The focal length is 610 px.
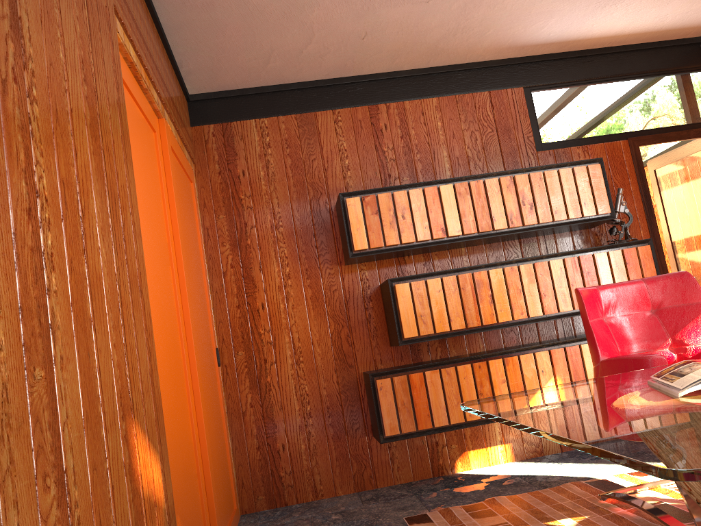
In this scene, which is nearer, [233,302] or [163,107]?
[163,107]

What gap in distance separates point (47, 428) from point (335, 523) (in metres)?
2.34

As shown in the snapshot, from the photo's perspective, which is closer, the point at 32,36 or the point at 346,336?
the point at 32,36

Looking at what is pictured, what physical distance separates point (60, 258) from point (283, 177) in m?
2.72

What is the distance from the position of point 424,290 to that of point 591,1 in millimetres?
1921

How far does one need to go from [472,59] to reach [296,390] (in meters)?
2.42

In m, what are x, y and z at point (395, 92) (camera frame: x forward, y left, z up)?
(3.99, -0.30, 1.12)

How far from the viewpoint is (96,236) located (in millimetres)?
1449

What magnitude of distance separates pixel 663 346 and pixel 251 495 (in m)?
2.37

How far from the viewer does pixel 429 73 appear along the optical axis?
4.02 metres

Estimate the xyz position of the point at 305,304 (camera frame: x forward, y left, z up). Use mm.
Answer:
(3743, 276, -255)

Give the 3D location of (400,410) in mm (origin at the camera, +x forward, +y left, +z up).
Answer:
(3390, -277, -824)

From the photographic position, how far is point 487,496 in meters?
3.10

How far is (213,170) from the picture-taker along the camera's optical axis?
381 cm

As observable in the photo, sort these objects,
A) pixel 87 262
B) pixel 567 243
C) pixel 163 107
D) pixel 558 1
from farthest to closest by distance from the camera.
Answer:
pixel 567 243
pixel 558 1
pixel 163 107
pixel 87 262

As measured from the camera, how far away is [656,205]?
16.8 feet

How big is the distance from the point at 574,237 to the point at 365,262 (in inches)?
54.7

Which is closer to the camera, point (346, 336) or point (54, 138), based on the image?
point (54, 138)

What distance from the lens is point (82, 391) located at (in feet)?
3.92

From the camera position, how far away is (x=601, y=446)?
105 centimetres

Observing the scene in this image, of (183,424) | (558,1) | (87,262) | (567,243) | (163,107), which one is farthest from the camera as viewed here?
(567,243)

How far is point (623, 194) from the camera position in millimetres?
4049

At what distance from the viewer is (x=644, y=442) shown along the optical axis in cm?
104
